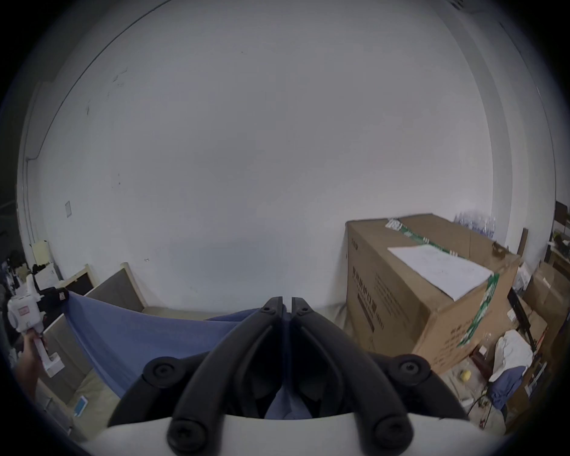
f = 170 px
Q1. Work out which of the spot at (203, 173) and the spot at (359, 328) is closer to the camera.
A1. the spot at (359, 328)

Q2. Distance of the spot at (249, 159) from the lens? Use inches. No need to be exact.
A2. roughly 29in

Q3. Which one is deeper in the image, the spot at (202, 109) or the spot at (203, 316)?
A3. the spot at (203, 316)

Q4. how far the spot at (273, 181) from the spot at (173, 208)
Use inches. No need to be exact.
A4. roughly 22in

